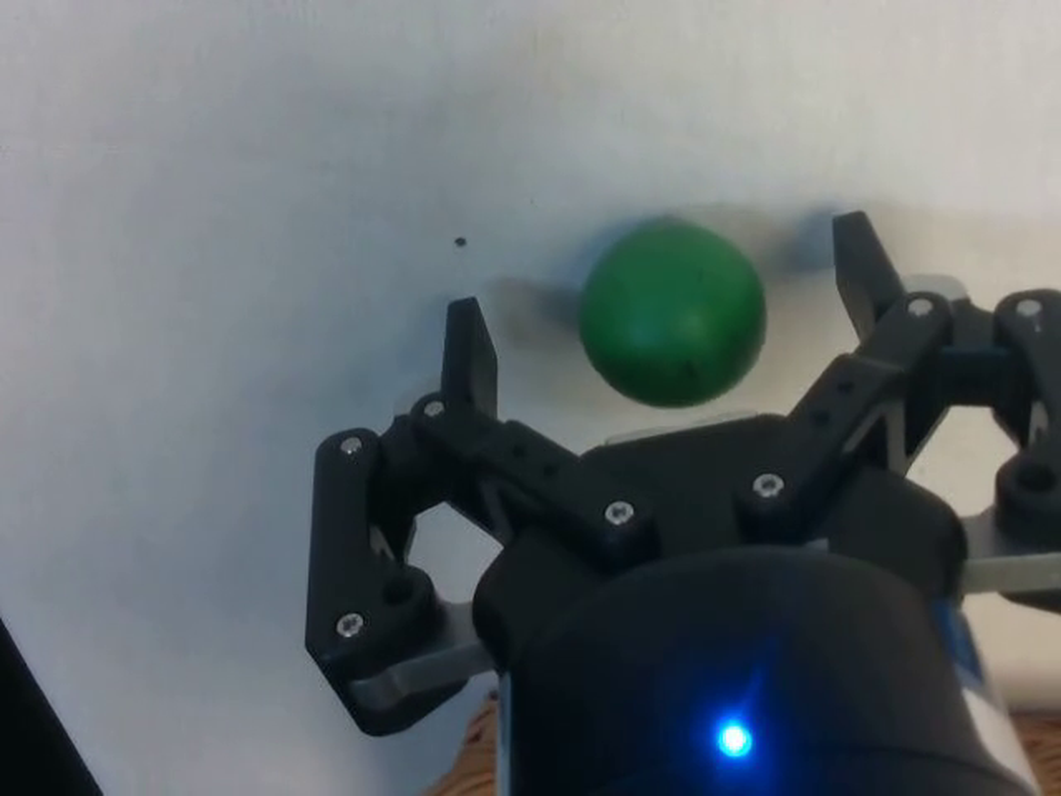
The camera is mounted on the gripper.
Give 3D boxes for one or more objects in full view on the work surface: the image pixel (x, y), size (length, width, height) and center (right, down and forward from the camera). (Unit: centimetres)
green ball: [673, 314], [4.0, 3.3, 4.1], [3.2, -2.3, 23.5] cm

